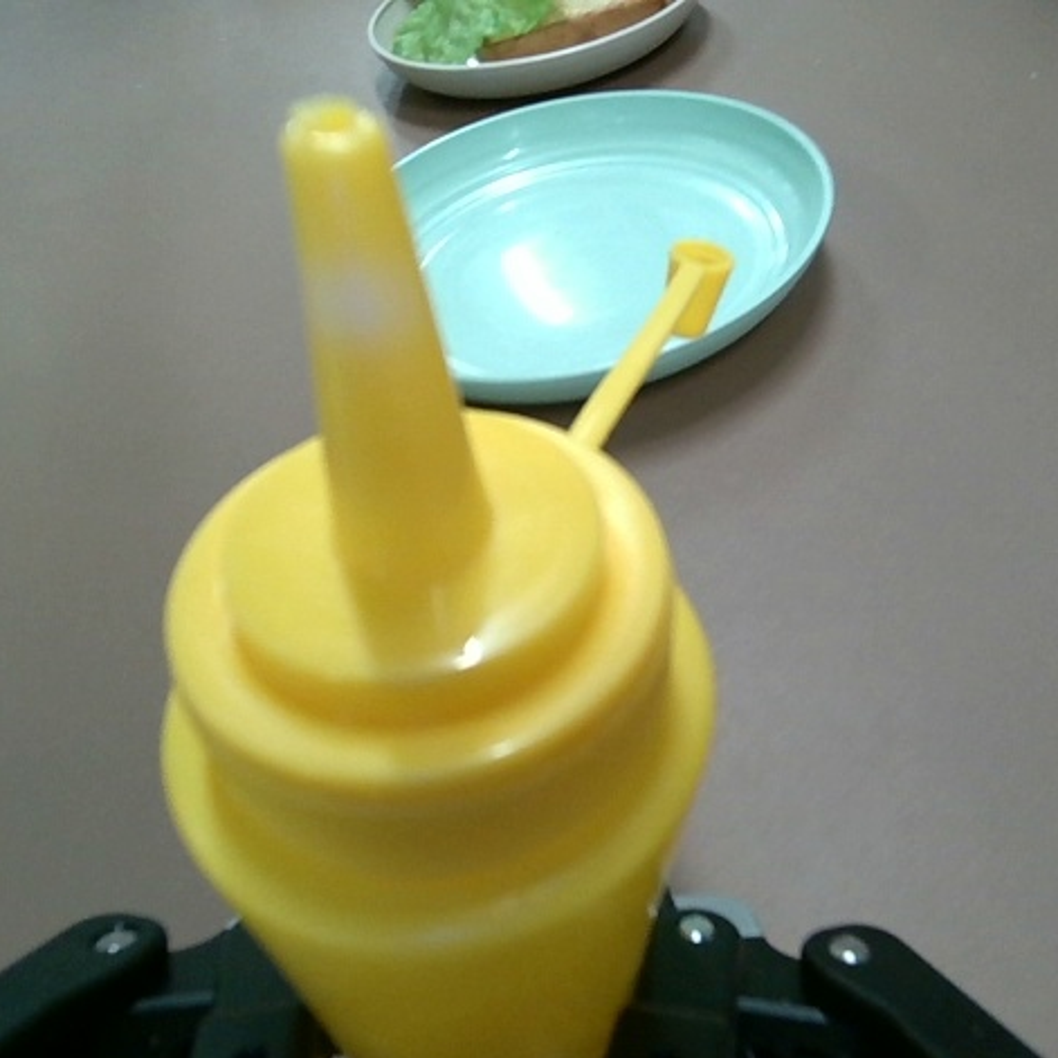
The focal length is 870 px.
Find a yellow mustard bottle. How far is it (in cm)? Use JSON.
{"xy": [434, 742], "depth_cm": 6.8}
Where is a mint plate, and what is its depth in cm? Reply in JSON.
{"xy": [605, 236], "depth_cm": 35.6}
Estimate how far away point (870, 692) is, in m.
0.216
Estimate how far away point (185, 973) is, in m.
0.108
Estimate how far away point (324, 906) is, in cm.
7.6
